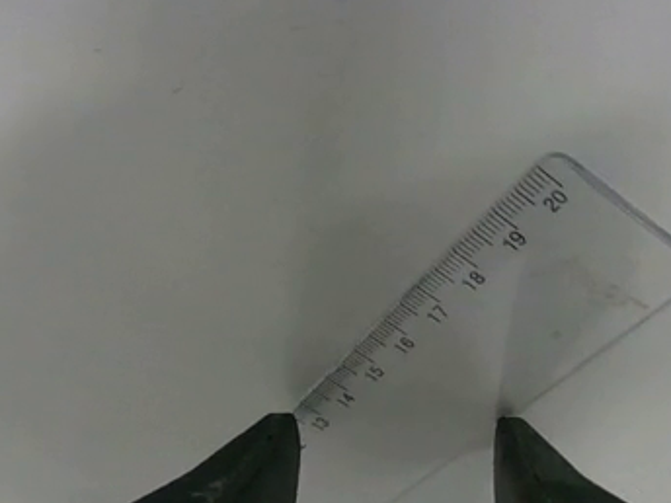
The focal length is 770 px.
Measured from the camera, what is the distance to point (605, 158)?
0.108 m

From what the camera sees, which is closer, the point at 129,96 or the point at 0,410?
the point at 129,96

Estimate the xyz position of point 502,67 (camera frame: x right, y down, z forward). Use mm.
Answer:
(22, -24, 104)

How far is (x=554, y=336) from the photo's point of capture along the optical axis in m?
0.129

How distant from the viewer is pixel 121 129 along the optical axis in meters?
0.124

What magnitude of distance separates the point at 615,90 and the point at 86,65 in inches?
2.95

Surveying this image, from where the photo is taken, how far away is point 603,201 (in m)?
0.112

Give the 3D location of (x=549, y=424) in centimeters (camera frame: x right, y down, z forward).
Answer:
(4.2, 3.3, 14.3)

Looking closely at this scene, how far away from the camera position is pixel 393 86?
0.109 meters

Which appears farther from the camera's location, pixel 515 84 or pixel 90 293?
pixel 90 293

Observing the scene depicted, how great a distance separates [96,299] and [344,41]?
0.072 meters

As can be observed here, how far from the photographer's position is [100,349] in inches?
6.19

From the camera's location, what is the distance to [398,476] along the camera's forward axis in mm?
162

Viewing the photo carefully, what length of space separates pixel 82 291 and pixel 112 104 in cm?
4.2

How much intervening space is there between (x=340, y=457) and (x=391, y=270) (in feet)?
0.179

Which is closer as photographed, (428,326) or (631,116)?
(631,116)

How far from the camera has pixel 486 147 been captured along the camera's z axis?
0.111m
